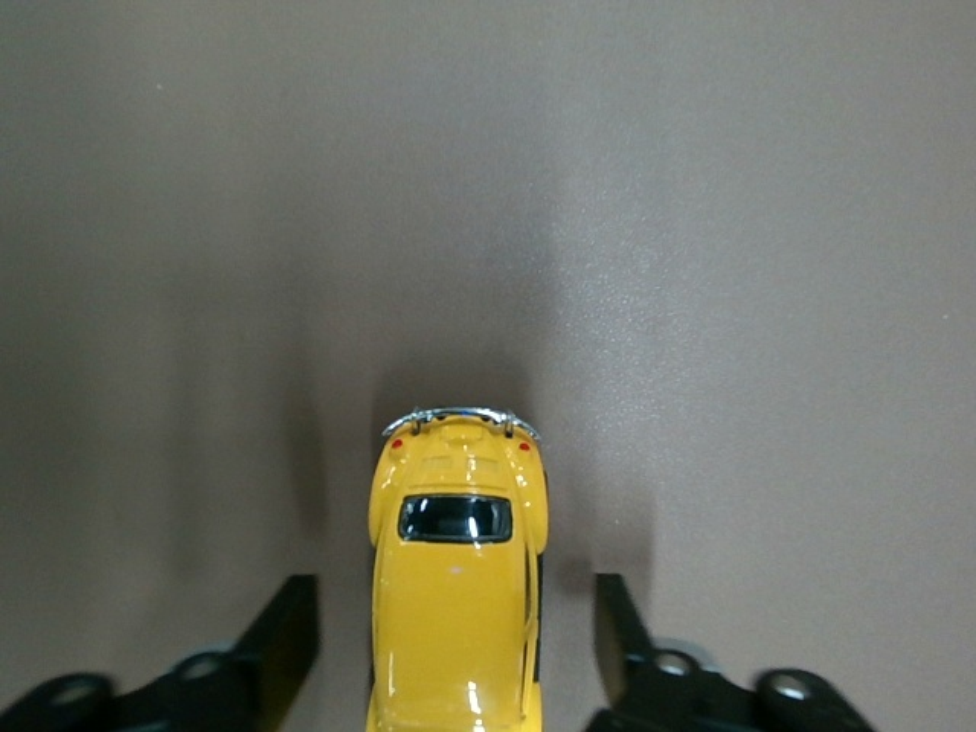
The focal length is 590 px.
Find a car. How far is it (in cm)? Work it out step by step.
Position in the image: (459, 499)
Endpoints: (374, 568), (541, 571)
Span in the image = √((541 - 374)² + (571 - 568)²) = 167 px
Actual span ≈ 3.5 cm
Depth = focal length × actual span / span in the image = 590 × 3.5 / 167 = 12.4 cm
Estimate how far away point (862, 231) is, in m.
0.144
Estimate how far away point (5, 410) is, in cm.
15.0
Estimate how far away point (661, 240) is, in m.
0.145
